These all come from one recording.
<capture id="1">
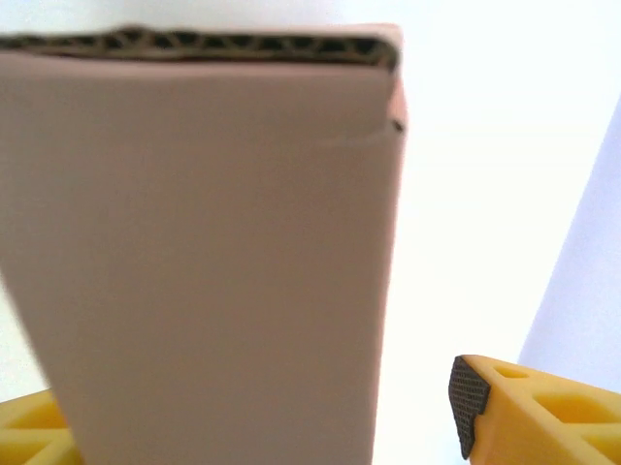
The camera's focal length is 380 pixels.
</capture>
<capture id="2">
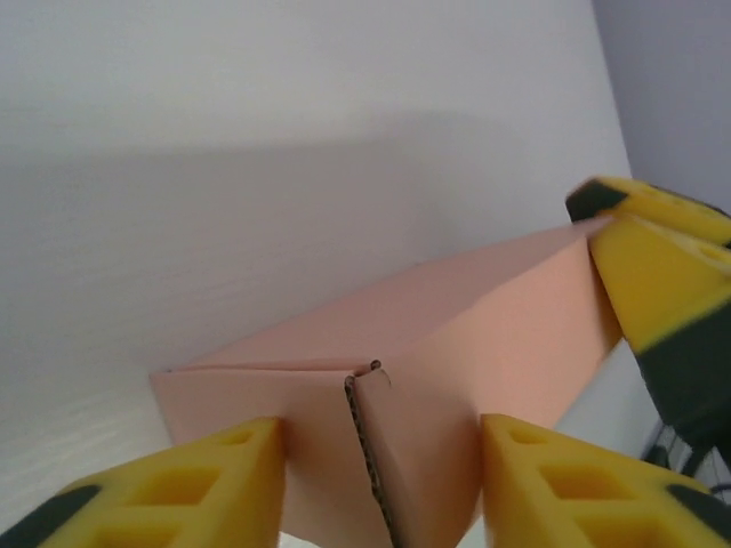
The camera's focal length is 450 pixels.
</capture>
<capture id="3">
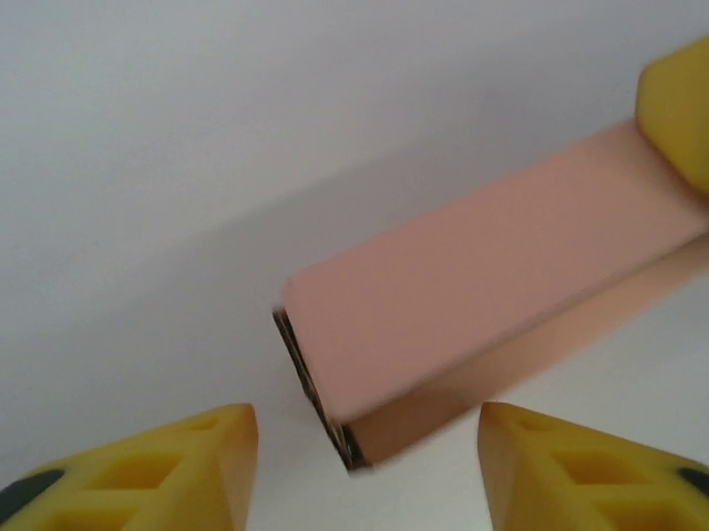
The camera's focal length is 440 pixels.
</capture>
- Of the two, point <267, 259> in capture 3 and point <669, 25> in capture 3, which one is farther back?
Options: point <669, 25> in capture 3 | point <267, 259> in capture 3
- point <669, 25> in capture 3
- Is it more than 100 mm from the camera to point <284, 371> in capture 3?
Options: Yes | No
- Yes
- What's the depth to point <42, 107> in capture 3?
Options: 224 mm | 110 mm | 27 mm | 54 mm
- 224 mm
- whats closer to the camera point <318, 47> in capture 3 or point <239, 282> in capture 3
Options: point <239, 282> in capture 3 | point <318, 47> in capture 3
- point <239, 282> in capture 3
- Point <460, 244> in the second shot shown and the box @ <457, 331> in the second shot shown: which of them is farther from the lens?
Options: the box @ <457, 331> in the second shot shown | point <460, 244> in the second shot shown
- point <460, 244> in the second shot shown
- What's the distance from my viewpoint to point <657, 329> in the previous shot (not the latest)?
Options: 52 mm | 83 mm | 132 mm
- 132 mm
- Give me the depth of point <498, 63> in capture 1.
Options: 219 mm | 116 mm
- 219 mm
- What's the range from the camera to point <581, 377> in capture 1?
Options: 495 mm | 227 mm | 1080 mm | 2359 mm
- 495 mm
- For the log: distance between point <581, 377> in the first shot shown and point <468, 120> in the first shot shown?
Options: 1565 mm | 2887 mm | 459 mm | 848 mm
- 459 mm
